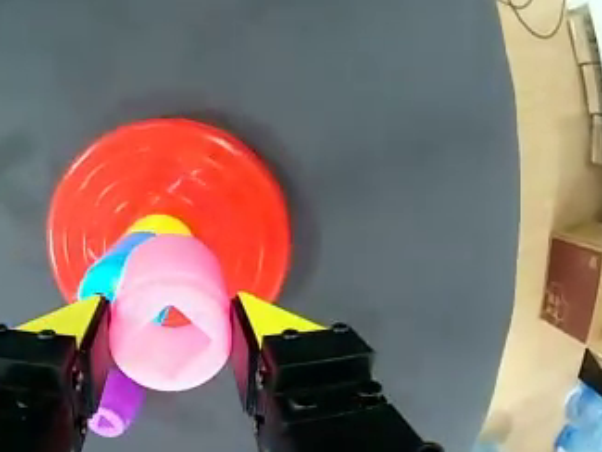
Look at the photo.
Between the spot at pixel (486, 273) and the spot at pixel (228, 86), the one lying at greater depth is the spot at pixel (486, 273).
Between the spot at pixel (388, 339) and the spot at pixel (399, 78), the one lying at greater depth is the spot at pixel (388, 339).
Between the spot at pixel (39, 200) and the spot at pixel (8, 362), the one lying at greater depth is the spot at pixel (39, 200).
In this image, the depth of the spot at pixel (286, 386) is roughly 8.2 cm.
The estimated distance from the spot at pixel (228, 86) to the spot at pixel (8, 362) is 22.9 cm.
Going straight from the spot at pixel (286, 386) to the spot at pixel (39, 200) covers 26.2 cm.
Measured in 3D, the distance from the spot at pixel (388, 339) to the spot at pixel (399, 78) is 20.0 cm.
